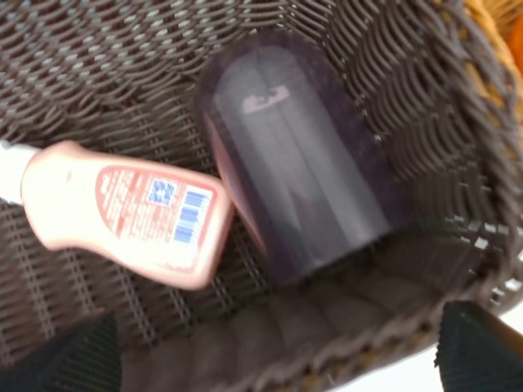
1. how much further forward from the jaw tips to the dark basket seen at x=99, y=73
approximately 14.0 cm
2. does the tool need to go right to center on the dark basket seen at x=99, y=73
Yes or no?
no
